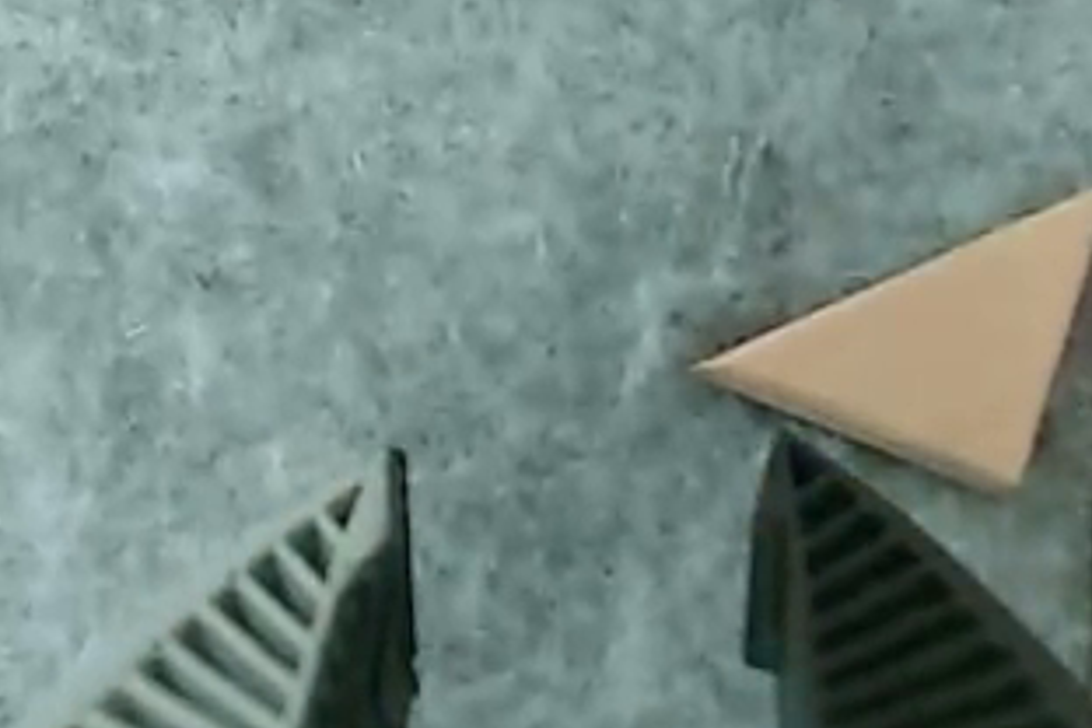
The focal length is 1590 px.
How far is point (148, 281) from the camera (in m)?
0.152
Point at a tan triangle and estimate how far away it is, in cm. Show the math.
Position in the image: (939, 351)
Endpoints: (904, 272), (1002, 489)
Size in pixels = √((1002 − 904)² + (489 − 272)²) = 238 px
Real size ≈ 2.3 cm
Depth = focal length × real size / size in pixels = 1590 × 2.3 / 238 = 15.4 cm
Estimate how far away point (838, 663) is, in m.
0.101
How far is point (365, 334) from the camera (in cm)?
15.4
